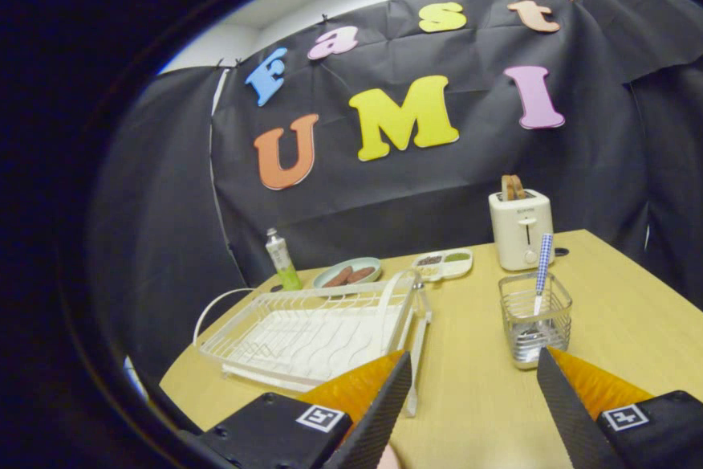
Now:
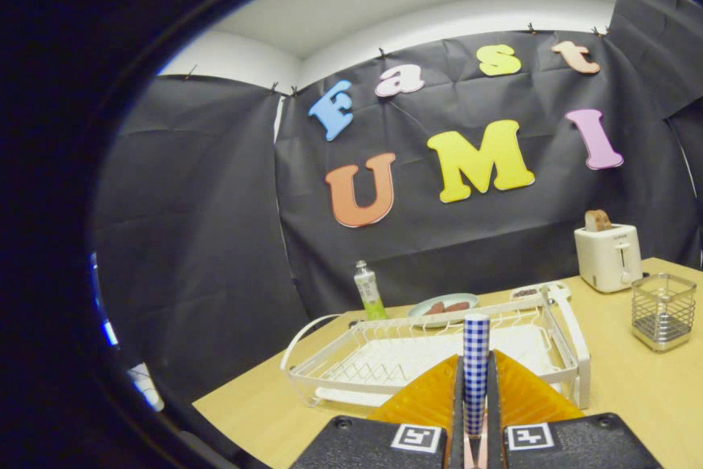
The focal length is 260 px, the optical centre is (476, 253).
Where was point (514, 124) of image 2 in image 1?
[444, 79]
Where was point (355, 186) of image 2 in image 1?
[280, 149]
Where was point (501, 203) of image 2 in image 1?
[422, 162]
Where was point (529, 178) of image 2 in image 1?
[452, 135]
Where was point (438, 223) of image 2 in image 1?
[356, 183]
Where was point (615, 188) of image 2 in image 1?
[553, 150]
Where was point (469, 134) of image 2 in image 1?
[392, 91]
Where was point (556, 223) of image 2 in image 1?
[478, 184]
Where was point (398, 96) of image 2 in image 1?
[329, 58]
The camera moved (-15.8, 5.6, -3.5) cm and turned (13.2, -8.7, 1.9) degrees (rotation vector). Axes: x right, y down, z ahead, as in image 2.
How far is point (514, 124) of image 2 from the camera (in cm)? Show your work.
In image 1: (444, 79)
Lens distortion: too large to triangulate
Depth by eye ≈ 85.3 cm
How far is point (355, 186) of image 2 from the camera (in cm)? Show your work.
In image 1: (280, 149)
Lens distortion: too large to triangulate
Depth by eye ≈ 89.8 cm
